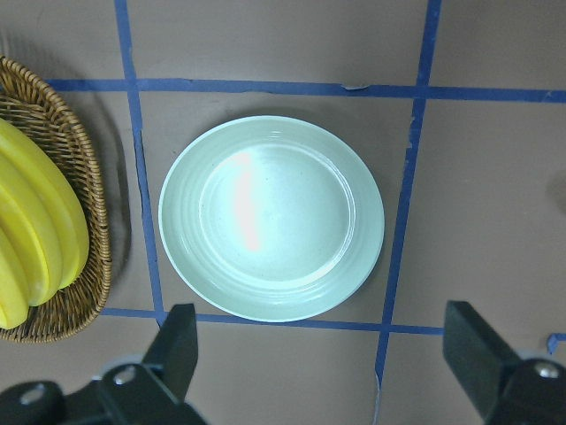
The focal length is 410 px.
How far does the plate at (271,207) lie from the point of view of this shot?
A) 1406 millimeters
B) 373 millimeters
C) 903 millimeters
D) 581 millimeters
B) 373 millimeters
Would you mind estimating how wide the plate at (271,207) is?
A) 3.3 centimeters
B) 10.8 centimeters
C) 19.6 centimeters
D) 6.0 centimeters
C) 19.6 centimeters
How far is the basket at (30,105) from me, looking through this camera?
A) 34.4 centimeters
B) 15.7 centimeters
A) 34.4 centimeters
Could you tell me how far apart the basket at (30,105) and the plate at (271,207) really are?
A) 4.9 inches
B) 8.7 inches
B) 8.7 inches
